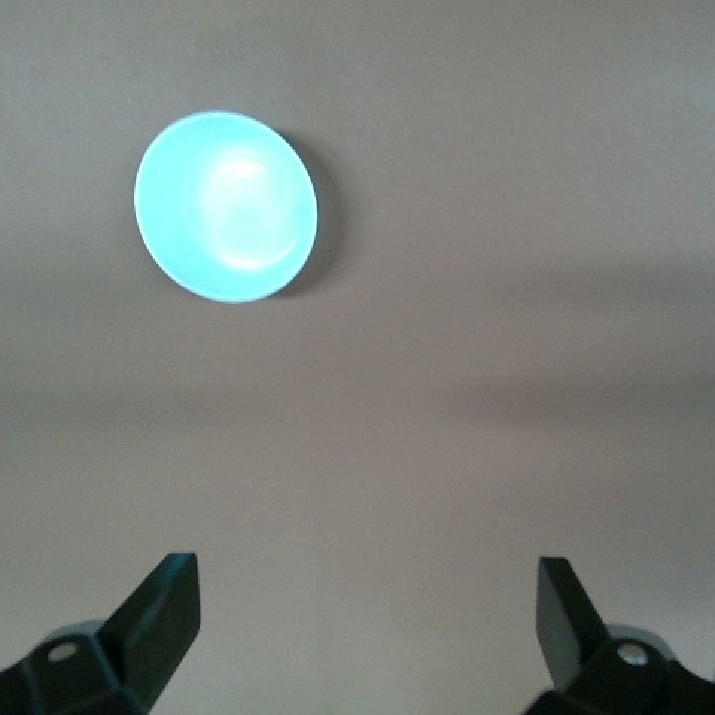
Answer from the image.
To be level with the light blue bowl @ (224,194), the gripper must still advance 26 cm.
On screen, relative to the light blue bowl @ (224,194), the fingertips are lower.
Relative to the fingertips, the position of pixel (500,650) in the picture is lower.
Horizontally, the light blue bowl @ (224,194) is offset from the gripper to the left.
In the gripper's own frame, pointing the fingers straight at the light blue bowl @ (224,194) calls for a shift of 12 cm left and 15 cm up.
